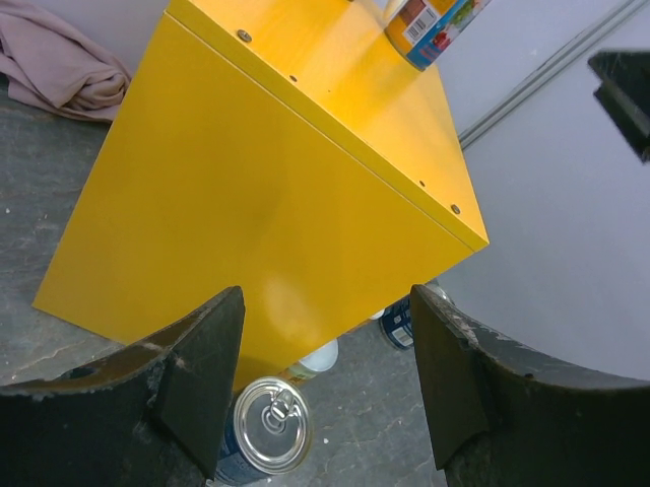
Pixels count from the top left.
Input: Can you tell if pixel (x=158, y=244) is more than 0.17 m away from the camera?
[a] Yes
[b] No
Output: a
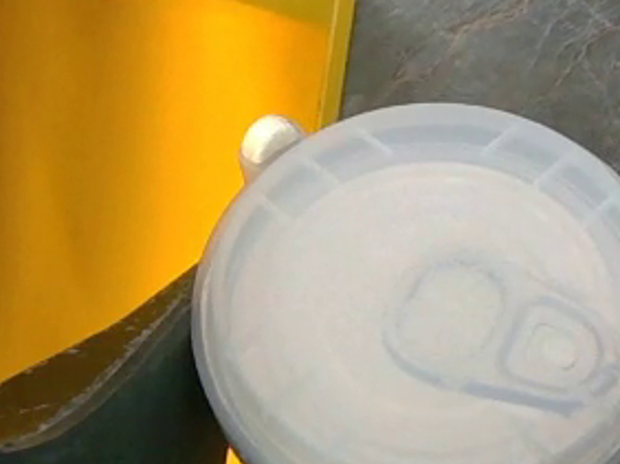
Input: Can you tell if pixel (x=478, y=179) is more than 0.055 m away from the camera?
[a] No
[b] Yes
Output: b
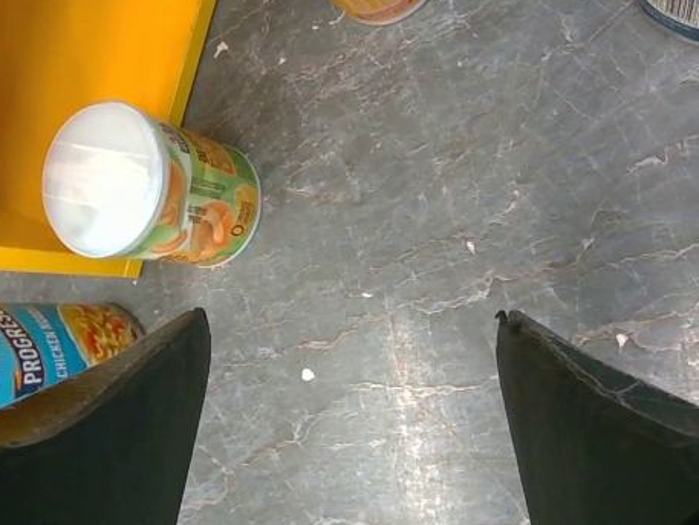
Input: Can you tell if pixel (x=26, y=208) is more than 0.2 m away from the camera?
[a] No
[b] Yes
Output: b
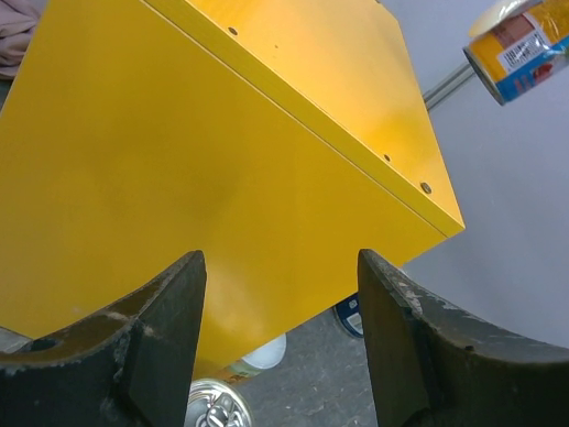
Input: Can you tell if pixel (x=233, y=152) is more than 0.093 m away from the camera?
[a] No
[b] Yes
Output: b
